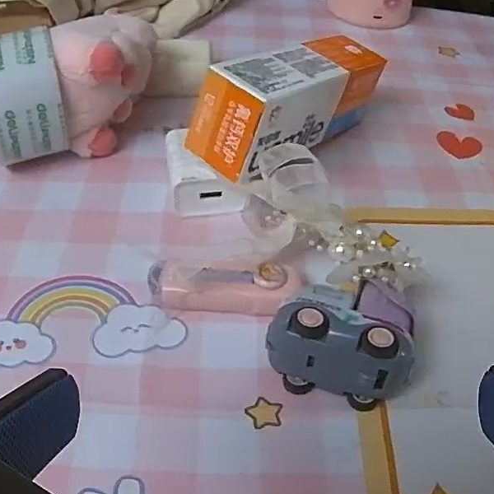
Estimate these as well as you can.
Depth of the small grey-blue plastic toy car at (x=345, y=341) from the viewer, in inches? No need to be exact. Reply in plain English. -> Seen from the camera, the small grey-blue plastic toy car at (x=345, y=341) lies at a depth of 10 inches.
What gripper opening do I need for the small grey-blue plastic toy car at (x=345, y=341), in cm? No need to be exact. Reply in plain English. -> The small grey-blue plastic toy car at (x=345, y=341) has a width of 6 centimeters.
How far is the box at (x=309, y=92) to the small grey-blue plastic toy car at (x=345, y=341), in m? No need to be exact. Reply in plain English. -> The box at (x=309, y=92) and the small grey-blue plastic toy car at (x=345, y=341) are 0.15 meters apart.
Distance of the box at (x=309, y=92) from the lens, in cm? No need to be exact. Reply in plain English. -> Looking through the camera, the box at (x=309, y=92) is about 33 centimeters away.
